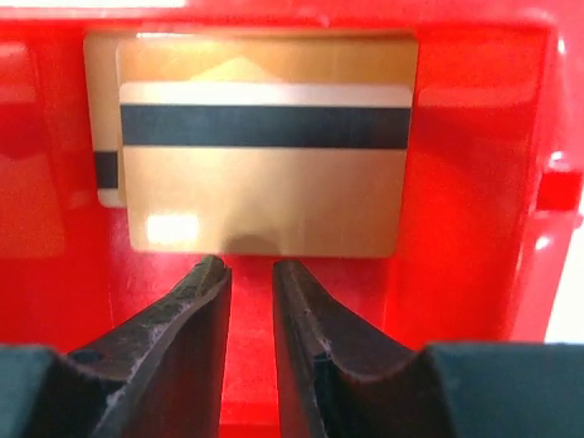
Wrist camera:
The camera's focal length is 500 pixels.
Quick one: depth of the point at (431, 101)?
about 128 mm

Guess how far the point at (191, 181) is from the lens.
about 152 mm

Need depth of the gold card at pixel (268, 165) from the camera.
about 150 mm

If I'm looking through this camera, how far away is the point at (168, 353)?
about 73 mm

Estimate depth: the point at (499, 101).
about 90 mm

